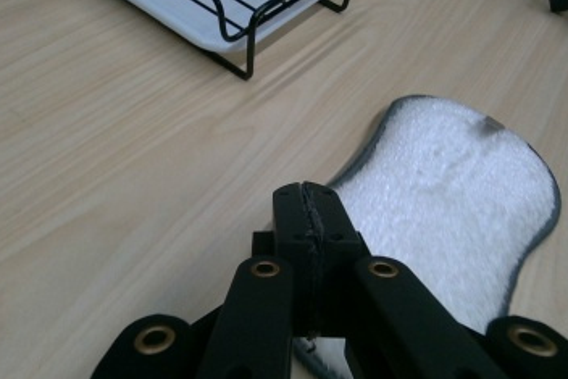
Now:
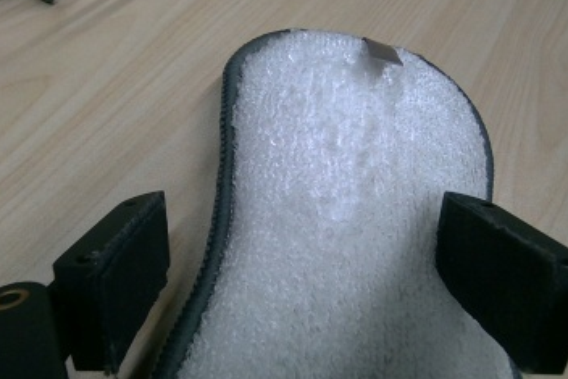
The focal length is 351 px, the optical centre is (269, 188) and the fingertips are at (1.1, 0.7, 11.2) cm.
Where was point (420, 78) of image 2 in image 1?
[516, 148]
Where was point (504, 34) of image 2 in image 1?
[556, 110]
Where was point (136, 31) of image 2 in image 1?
[301, 100]
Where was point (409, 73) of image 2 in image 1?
[509, 142]
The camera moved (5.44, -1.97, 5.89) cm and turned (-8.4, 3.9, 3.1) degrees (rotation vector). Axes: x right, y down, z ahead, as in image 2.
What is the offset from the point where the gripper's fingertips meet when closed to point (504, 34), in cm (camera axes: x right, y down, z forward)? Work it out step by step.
In image 1: (556, 110)
Lens distortion: small, but there's too little parallax to triangulate reliably
Depth ~ 16.7 cm
Right of the camera = (x - centre x) * depth / focal length = (504 - 269) * 16.7 / 351 = 11.2 cm
Down from the camera = (y - centre y) * depth / focal length = (34 - 188) * 16.7 / 351 = -7.3 cm
Offset = (right, down, depth) - fingertips = (11.2, -7.3, 16.7) - (1.1, 0.7, 11.2) = (10.1, -8.0, 5.5) cm
Is that point where the fingertips would close? no
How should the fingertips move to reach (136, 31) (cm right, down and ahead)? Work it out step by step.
In image 1: (301, 100)
Lens distortion: small
Without the rotation = (301, 100) rotated by (8.4, -3.9, -3.1) degrees = (272, 42)
Disparity in x = 272 - 136 = 136 px
Pixels from centre = 272 - 269 = 3 px
Depth = (focal length * move right - pixels from centre * move ahead) / disparity = (351 * 5.44 - 3 * 5.89) / 136 = (1909.44 - 17.67) / 136 = 1891.77 / 136 = 13.9 cm
Right of the camera = (x - centre x) * depth / focal length = (136 - 269) * 13.9 / 351 = -5.3 cm
Down from the camera = (y - centre y) * depth / focal length = (31 - 188) * 13.9 / 351 = -6.2 cm
Offset = (right, down, depth) - fingertips = (-5.3, -6.2, 13.9) - (1.1, 0.7, 11.2) = (-6.4, -6.9, 2.7) cm
Is that point where the fingertips would close? no
